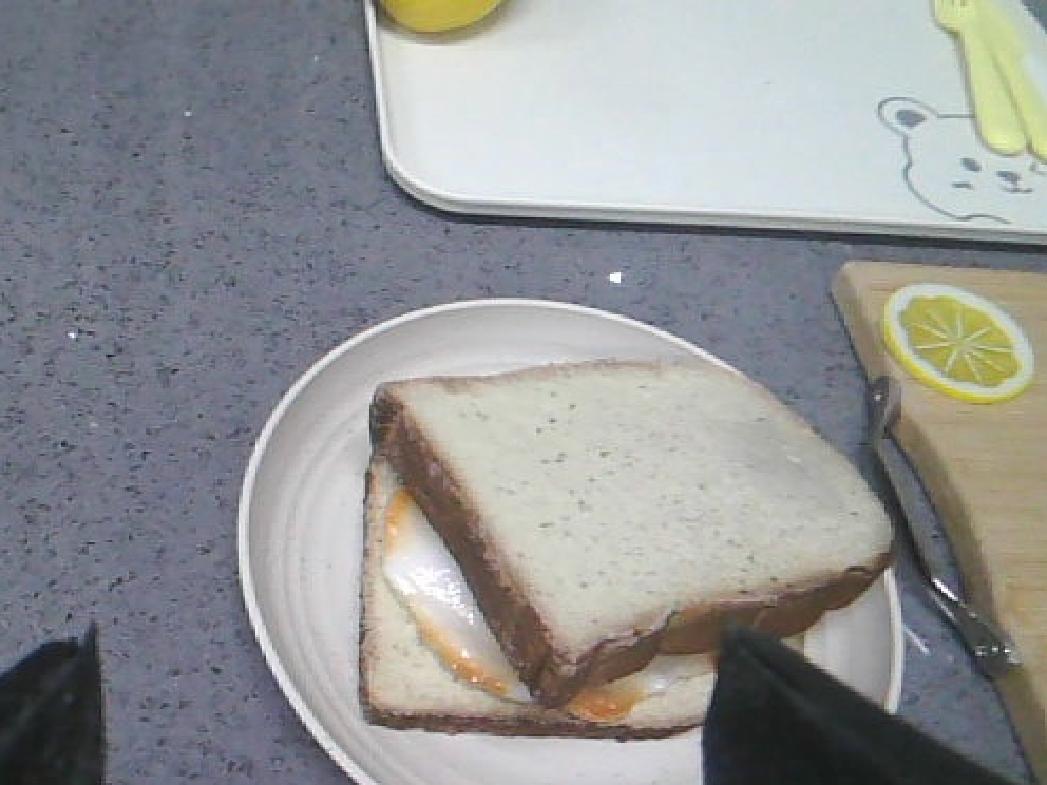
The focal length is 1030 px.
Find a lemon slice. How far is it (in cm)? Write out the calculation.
Position in the image: (950, 336)
Edge pixels: (885, 311), (1032, 374)
Apparent size = √((1032 - 885)² + (374 - 311)²) = 160 px
Physical size ≈ 5.9 cm
Distance = focal length · physical size / apparent size = 1030 · 5.9 / 160 = 38.0 cm
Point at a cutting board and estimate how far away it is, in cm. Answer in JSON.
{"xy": [993, 463], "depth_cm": 36.5}
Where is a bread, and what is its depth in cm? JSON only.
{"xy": [625, 507], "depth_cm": 28.6}
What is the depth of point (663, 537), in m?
0.282
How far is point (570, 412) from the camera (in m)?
0.313
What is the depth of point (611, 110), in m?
0.478
